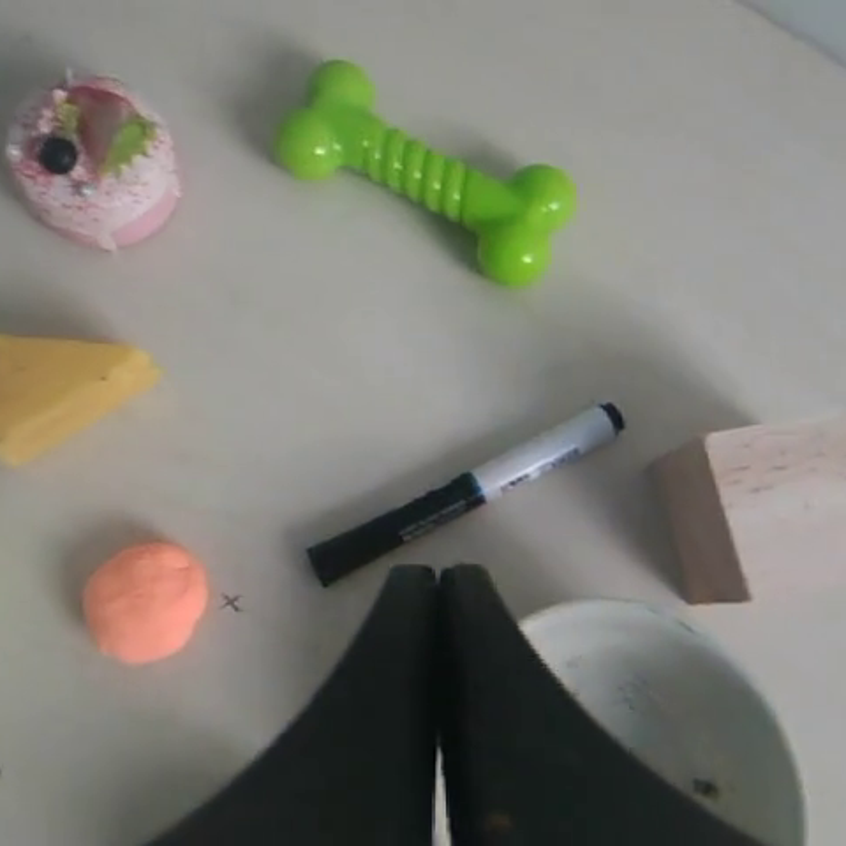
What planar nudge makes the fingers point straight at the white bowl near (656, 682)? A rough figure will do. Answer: 3 in right; 6 in down
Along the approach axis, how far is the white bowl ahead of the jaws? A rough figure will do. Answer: 7 in
